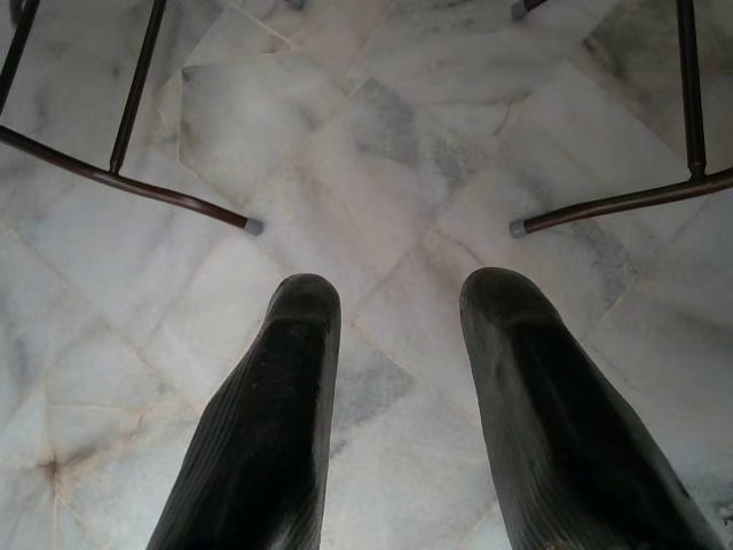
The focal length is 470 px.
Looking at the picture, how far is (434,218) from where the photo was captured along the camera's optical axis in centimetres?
75.9

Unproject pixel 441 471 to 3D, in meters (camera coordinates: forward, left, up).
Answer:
(0.659, -0.101, -0.265)

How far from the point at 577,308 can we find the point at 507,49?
48.0 centimetres

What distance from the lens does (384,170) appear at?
799 mm

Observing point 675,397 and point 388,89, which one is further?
point 388,89

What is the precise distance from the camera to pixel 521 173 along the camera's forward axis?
76.3 cm

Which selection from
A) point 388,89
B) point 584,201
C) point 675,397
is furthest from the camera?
point 388,89

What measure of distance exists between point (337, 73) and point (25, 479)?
851 millimetres

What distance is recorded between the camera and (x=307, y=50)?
2.920 feet

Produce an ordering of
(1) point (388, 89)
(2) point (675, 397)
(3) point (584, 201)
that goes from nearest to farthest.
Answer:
(2) point (675, 397), (3) point (584, 201), (1) point (388, 89)

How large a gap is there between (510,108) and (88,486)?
0.911 meters

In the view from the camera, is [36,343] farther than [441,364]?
Yes

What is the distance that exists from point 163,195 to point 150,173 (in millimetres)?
182

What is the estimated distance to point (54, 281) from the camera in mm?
854

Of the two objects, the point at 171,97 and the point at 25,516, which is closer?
the point at 25,516

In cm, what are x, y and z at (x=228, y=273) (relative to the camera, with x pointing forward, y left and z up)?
(79.4, 23.1, 0.9)

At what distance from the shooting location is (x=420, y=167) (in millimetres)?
790

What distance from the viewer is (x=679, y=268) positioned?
2.233 feet

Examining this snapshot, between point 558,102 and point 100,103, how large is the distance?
858mm

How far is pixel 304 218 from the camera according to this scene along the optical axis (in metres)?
0.797

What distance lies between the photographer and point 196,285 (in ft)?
2.622

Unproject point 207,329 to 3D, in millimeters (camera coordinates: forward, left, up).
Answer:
(775, 259, -82)

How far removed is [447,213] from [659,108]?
0.401 metres
